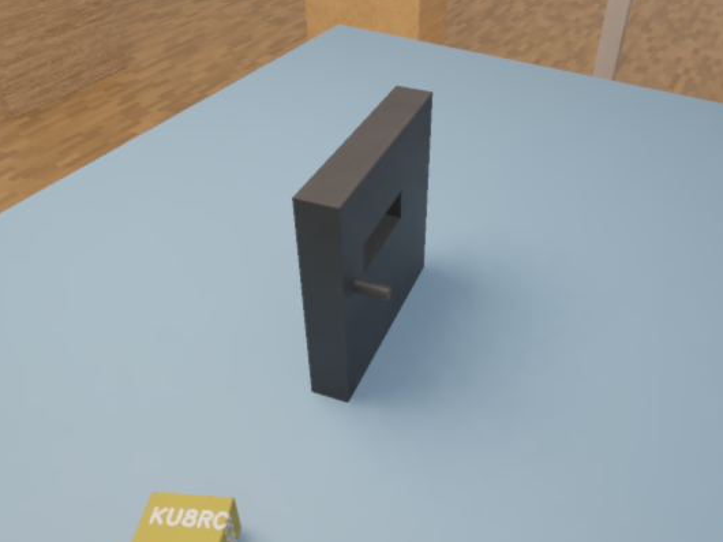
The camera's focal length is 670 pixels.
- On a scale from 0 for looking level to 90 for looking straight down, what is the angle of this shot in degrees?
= 39
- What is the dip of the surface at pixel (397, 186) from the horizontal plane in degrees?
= 90
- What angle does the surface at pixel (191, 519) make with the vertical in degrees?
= 90
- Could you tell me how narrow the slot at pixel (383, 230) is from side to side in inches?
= 0.9
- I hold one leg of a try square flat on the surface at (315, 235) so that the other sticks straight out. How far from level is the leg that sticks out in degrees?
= 0
